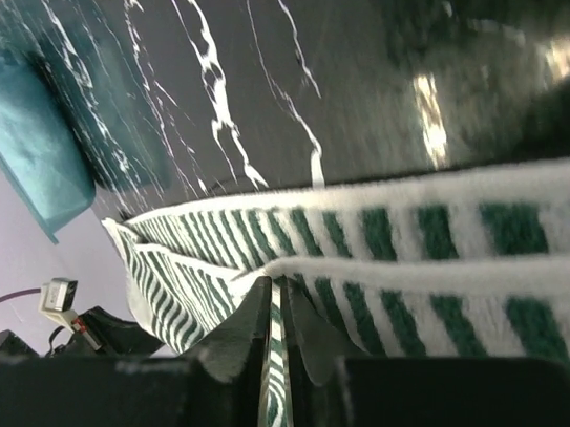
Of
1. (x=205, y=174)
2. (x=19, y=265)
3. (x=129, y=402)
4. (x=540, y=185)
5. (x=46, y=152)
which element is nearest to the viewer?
(x=129, y=402)

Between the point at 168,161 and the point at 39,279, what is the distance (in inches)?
28.04

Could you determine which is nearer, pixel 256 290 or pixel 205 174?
pixel 256 290

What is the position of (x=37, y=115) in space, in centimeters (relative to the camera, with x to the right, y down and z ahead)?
(-25.5, -10.0, 42.1)

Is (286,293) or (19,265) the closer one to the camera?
(286,293)

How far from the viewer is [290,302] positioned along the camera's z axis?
112 millimetres

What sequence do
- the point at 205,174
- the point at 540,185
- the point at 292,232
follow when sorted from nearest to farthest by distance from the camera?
the point at 540,185 → the point at 292,232 → the point at 205,174

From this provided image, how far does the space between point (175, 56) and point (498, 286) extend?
0.426 feet

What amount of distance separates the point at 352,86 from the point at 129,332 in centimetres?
54.3

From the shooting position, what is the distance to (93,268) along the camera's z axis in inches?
32.71

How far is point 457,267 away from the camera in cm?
8.1

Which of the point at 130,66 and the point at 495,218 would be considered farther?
the point at 130,66

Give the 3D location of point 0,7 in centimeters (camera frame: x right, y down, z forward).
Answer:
(-30.4, -21.9, 44.0)

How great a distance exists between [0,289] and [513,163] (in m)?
0.899

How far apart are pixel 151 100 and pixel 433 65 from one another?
15.6 centimetres

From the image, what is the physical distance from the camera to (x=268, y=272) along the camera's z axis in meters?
0.155

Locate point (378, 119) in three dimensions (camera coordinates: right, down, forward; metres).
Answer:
(0.019, -0.019, 0.086)

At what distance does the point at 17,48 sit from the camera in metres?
0.465

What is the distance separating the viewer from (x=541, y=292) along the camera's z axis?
68 mm

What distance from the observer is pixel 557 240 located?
6.3 centimetres

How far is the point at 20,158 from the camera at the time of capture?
42.9cm

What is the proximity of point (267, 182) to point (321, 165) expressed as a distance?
0.111 ft

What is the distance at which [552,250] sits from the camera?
65 mm
